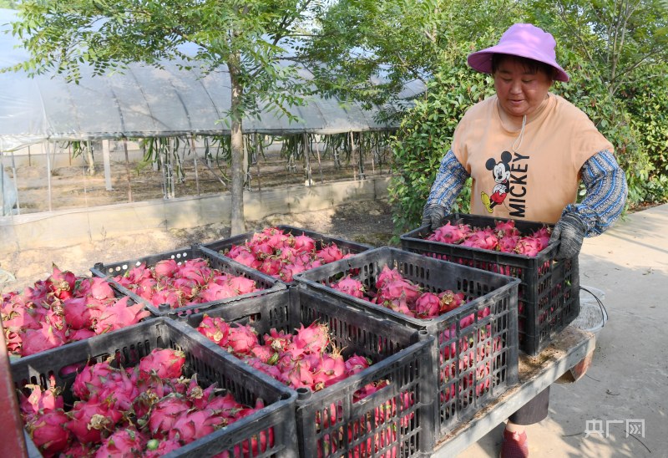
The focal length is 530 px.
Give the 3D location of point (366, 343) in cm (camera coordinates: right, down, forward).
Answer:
(11, 38, 179)

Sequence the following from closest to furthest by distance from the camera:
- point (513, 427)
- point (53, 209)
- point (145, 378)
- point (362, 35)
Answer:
point (145, 378), point (513, 427), point (362, 35), point (53, 209)

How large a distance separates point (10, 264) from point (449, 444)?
8760mm

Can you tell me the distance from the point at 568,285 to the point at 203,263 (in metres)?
1.70

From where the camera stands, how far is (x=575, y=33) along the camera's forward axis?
29.3 feet

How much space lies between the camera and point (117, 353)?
5.65ft

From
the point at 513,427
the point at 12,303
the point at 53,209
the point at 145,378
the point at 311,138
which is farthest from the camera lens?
the point at 311,138

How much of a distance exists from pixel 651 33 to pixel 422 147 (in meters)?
5.03

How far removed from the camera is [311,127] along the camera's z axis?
1312cm

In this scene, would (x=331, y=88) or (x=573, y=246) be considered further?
(x=331, y=88)

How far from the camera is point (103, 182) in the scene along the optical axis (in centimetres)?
1496

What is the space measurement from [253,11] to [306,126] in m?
6.59

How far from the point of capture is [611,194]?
2307 mm

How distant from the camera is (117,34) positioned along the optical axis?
22.9 feet

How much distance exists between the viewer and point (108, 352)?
170 centimetres

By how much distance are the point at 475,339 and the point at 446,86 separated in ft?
17.4

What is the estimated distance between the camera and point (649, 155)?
1015 centimetres

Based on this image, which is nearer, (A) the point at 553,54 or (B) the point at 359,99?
(A) the point at 553,54

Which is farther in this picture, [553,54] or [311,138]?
[311,138]

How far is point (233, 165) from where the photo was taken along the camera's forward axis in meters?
8.76

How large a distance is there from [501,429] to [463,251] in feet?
5.77

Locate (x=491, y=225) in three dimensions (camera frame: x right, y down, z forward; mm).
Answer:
(804, -19, 2715)

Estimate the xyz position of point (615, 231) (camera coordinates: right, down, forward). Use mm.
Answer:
(4482, 46, 8453)
